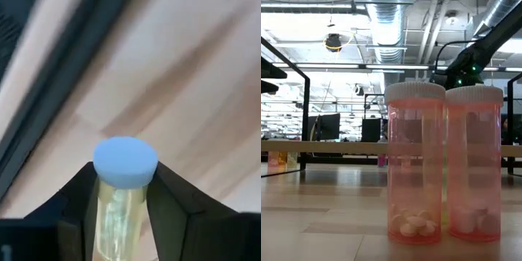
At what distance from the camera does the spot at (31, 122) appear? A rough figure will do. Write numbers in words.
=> One hundred fifty-five millimetres
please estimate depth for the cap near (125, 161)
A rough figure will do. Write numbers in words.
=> Ninety-four millimetres
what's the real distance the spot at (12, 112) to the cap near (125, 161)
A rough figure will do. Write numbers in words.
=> One hundred nine millimetres
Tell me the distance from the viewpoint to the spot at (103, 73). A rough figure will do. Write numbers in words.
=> One hundred forty-seven millimetres
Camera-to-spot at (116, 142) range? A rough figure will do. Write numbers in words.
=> One hundred five millimetres
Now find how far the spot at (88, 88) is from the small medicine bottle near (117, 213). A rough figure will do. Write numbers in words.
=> Eighty-six millimetres
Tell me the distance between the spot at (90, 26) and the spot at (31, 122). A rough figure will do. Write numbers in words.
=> Seventy-five millimetres
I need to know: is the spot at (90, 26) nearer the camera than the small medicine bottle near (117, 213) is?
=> No
